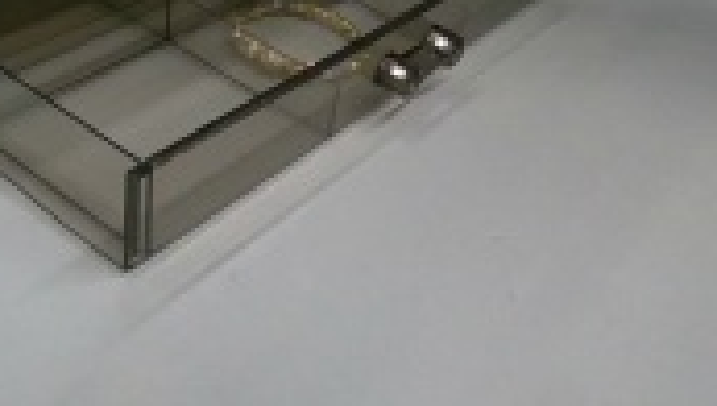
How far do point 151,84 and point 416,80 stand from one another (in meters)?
0.079

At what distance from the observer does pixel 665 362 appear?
0.709 feet

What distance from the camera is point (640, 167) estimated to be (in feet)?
0.910

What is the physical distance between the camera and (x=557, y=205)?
257 mm

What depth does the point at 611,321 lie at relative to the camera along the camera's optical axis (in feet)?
0.735

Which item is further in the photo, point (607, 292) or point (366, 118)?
point (366, 118)

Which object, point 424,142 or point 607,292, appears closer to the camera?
point 607,292

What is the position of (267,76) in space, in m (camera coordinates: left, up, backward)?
(0.029, 0.039, -0.285)

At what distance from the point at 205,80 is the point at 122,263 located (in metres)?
0.083

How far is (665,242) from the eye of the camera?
25.1 centimetres

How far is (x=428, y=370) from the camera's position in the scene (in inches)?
8.00

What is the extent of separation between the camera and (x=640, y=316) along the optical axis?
0.227 meters

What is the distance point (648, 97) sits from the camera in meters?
0.309

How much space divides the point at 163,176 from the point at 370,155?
7.3 cm

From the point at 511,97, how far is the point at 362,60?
0.206ft

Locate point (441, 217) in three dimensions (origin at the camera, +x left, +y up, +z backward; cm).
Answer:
(-2.2, -0.4, -24.5)

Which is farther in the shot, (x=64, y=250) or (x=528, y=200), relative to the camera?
(x=528, y=200)

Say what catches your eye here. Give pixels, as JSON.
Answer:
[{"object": "smoky transparent plastic drawer", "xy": [329, 122]}]
